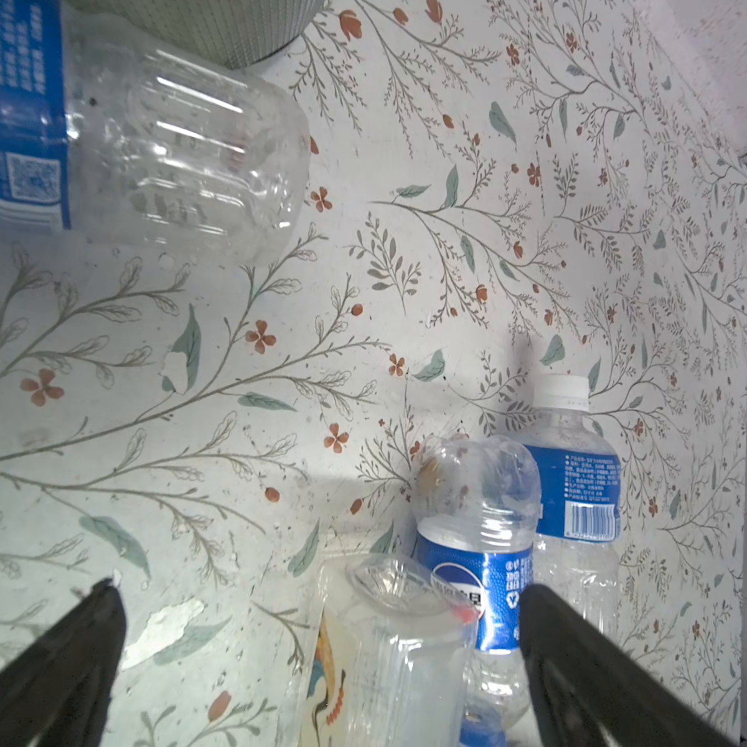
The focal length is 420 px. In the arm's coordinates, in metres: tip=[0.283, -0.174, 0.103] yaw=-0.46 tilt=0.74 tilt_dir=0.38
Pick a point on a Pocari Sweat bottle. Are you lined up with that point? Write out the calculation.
Pocari Sweat bottle: pixel (10, 115)
Spot straight below the gripper: (213, 509)
Error right in the picture ≈ -0.066 m
Error up in the picture ≈ 0.106 m
Picture right, in the arm's axes = (cos(yaw), sin(yaw)) = (cos(-0.46), sin(-0.46)) = (0.896, -0.444)
Picture up, in the arm's axes = (-sin(yaw), cos(yaw)) = (0.444, 0.896)
Move = error right × picture right + error up × picture up = -0.066 × (0.896, -0.444) + 0.106 × (0.444, 0.896) = (-0.012, 0.124) m
Target = tip + move = (0.283, -0.174) + (-0.012, 0.124) = (0.271, -0.050) m
Distance to move = √((-0.012)² + 0.124²) = 0.125 m
Lined up (within 0.02 m)? 0.125 ≥ 0.02, so no
